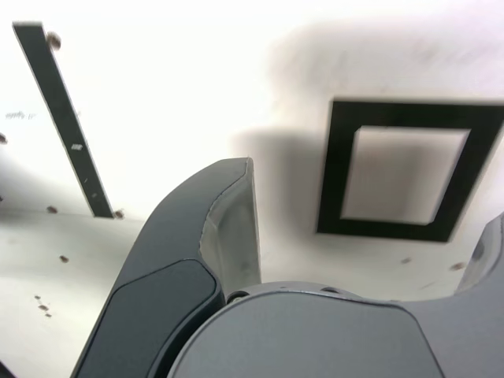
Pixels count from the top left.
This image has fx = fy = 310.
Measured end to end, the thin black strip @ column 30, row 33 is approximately 14.6 centimeters.
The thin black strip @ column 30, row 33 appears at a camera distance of 18.3 centimeters.
